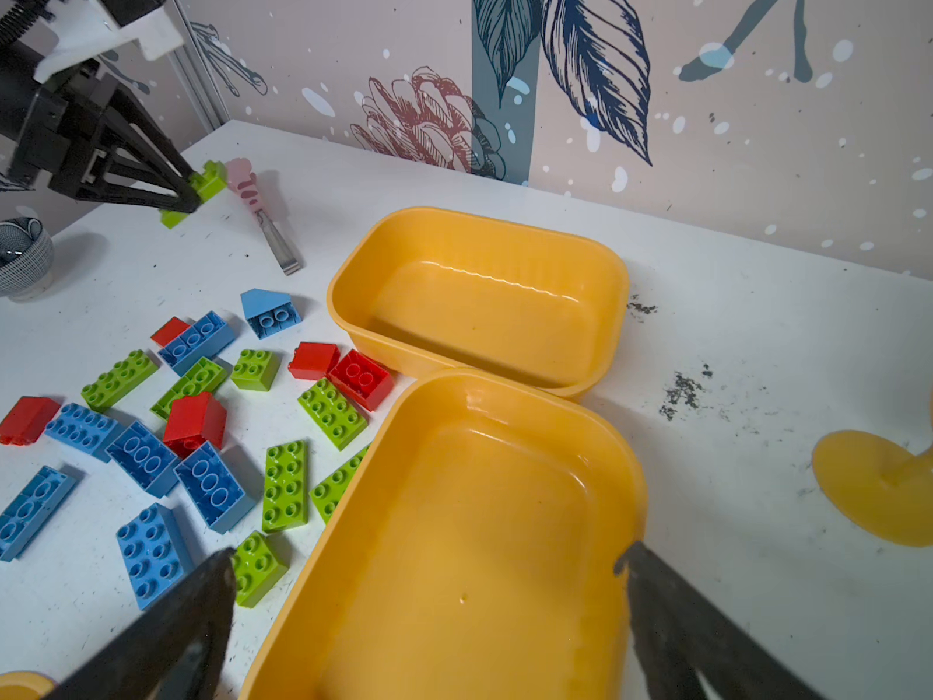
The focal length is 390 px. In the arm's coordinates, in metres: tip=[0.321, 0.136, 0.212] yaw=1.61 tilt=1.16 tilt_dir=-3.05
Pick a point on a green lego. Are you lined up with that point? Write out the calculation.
Green lego: at (323, 402)
Where the gripper would land if lowered straight down: (462, 643)
Gap right in the picture ≈ -0.114 m
Gap up in the picture ≈ 0.165 m
Picture right, in the arm's axes = (cos(yaw), sin(yaw)) = (cos(1.61), sin(1.61)) = (-0.039, 0.999)
Picture up, in the arm's axes = (-sin(yaw), cos(yaw)) = (-0.999, -0.039)
Move = gap right × picture right + gap up × picture up = -0.114 × (-0.039, 0.999) + 0.165 × (-0.999, -0.039) = (-0.160, -0.120) m
Goal = tip + move = (0.321, 0.136) + (-0.160, -0.120) = (0.161, 0.016) m
Length of the move = √((-0.160)² + (-0.120)²) = 0.200 m
Lined up (within 0.02 m)? 0.200 ≥ 0.02, so no
